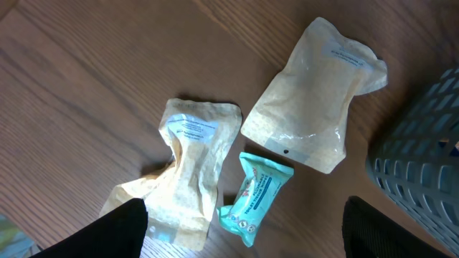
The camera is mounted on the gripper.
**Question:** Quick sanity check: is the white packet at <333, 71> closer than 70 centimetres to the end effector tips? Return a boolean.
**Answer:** True

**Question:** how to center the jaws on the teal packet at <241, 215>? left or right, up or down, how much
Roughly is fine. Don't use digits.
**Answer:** One centimetre right / eighteen centimetres down

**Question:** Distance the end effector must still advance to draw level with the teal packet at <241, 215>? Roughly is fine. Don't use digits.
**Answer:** Seventeen centimetres

